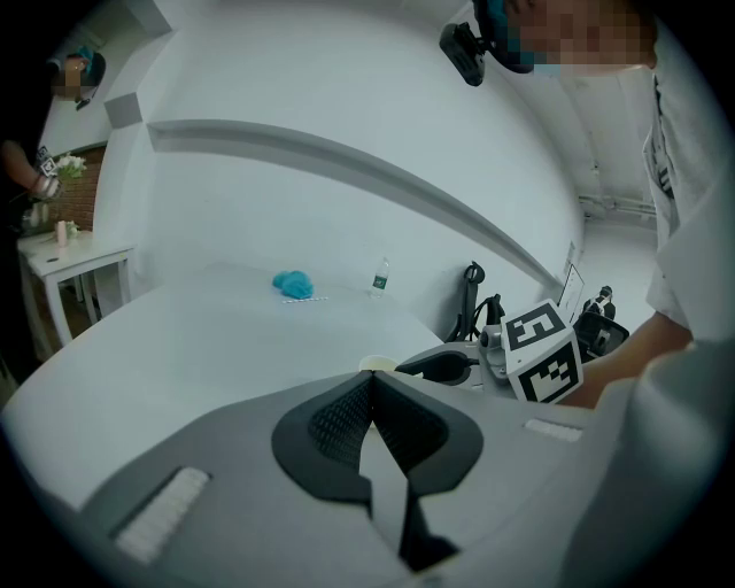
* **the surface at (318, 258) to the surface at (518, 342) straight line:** 990 millimeters
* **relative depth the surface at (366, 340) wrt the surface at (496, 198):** -546 millimeters
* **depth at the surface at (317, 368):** 333 millimeters
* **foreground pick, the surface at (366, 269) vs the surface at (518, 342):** the surface at (518, 342)
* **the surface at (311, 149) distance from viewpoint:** 771 millimeters
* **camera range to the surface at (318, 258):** 982 millimeters
